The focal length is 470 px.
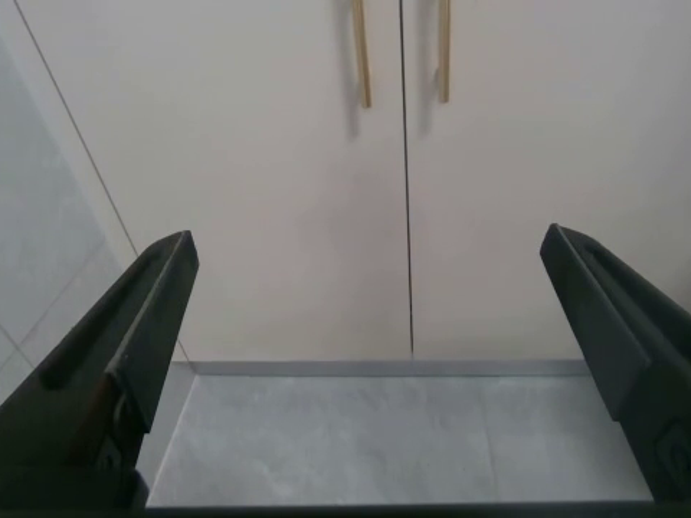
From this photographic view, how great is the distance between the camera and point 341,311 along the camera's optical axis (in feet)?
2.452

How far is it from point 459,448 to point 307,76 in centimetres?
62.9

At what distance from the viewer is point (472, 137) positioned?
0.552 m

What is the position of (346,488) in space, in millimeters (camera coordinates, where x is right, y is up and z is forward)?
(0, -374, 747)

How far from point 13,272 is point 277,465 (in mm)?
509

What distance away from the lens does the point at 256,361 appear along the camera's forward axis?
83.6cm

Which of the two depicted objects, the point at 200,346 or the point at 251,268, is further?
the point at 200,346

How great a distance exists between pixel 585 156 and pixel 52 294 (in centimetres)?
67.7

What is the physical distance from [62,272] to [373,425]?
558 millimetres

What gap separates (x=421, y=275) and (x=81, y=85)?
1.653 feet

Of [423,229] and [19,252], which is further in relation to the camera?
[423,229]

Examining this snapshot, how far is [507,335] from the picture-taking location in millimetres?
763

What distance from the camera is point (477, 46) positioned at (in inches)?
19.25

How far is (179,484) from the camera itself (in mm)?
779

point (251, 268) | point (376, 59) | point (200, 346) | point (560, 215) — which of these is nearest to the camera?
point (376, 59)

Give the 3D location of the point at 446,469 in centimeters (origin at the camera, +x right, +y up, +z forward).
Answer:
(16.4, -34.4, 75.3)

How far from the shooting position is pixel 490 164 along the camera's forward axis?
57.3 centimetres

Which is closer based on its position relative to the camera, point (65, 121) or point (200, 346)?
point (65, 121)

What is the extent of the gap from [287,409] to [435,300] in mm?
370

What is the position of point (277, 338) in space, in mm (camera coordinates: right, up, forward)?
(-119, -137, 795)

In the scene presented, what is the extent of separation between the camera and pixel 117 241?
2.222 ft

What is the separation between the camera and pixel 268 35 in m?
0.492

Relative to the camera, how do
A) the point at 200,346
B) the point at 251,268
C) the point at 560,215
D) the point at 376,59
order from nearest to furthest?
1. the point at 376,59
2. the point at 560,215
3. the point at 251,268
4. the point at 200,346
